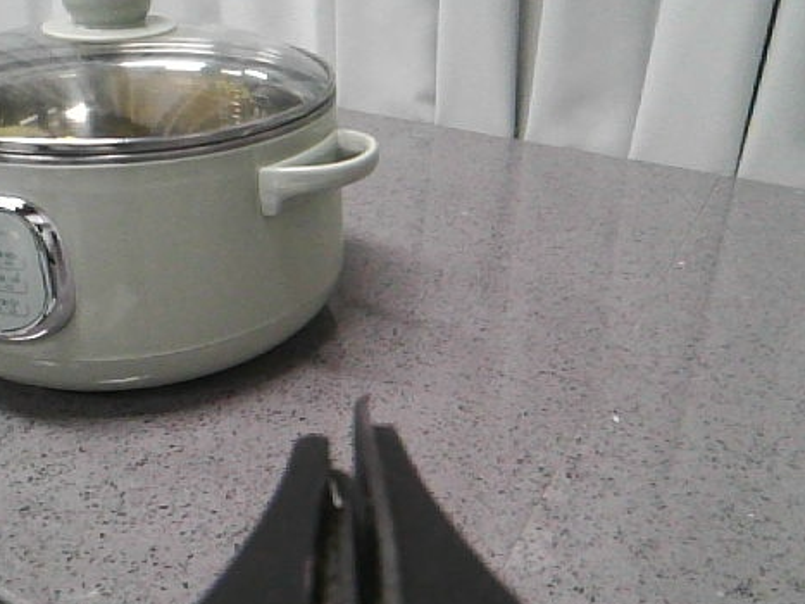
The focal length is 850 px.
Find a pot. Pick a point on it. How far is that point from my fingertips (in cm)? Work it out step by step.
Where the fingertips would meet: pixel (354, 498), depth ≈ 11.7 cm
Pot: pixel (114, 180), depth ≈ 36.6 cm
Ahead = object depth − fingertip depth = 36.6 − 11.7 = 24.9 cm
Right of the fingertips ≈ -9.7 cm
Down from the fingertips ≈ -6.8 cm
Distance = √(ahead² + right² + down²) = √(24.9² + (-9.7)² + (-6.8)²) = 27.6 cm
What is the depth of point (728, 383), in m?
0.46
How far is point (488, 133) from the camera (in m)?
0.84
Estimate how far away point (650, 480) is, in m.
0.39
